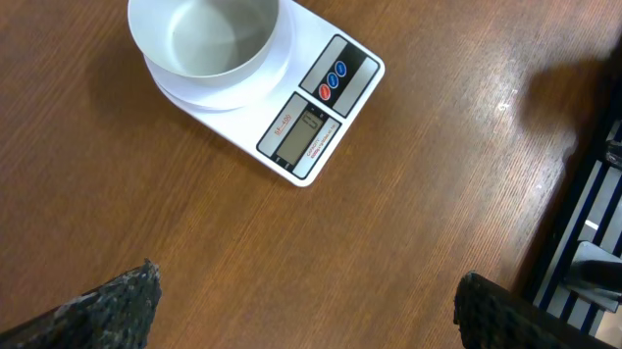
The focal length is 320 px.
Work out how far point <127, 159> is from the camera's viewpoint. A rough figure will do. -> Around 32 cm
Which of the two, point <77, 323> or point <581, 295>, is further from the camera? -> Point <581, 295>
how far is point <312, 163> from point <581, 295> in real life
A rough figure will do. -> Around 27 cm
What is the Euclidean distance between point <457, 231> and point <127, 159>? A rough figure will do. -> Around 34 cm
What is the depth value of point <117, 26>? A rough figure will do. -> Around 34 cm
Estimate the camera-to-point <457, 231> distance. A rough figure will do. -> Around 31 cm
